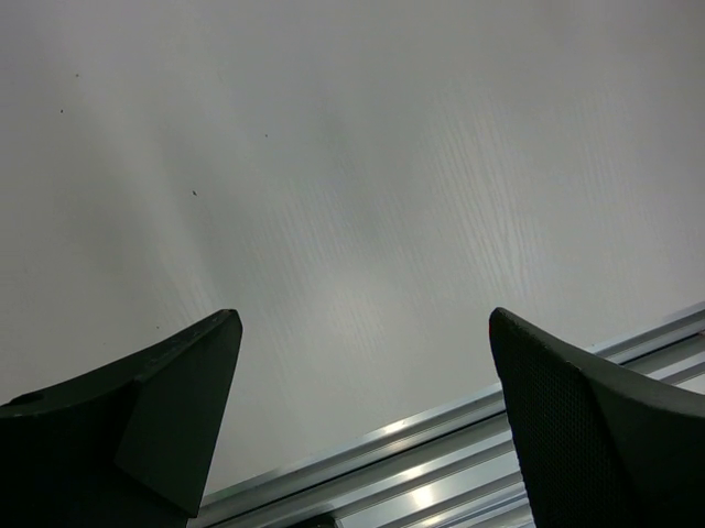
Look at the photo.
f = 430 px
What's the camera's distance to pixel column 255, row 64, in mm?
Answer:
The estimated depth of pixel column 255, row 64 from the camera is 269mm.
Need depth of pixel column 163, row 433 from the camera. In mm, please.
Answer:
The distance between the lens and pixel column 163, row 433 is 98mm.
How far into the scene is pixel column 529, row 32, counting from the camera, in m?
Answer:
From where the picture was taken, pixel column 529, row 32 is about 0.284m away.
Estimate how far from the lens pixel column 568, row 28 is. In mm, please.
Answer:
In camera coordinates, pixel column 568, row 28 has a depth of 286mm.
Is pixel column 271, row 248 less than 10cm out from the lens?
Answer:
No.
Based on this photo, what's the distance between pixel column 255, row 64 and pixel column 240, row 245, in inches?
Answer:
The actual distance between pixel column 255, row 64 and pixel column 240, row 245 is close to 4.6in.
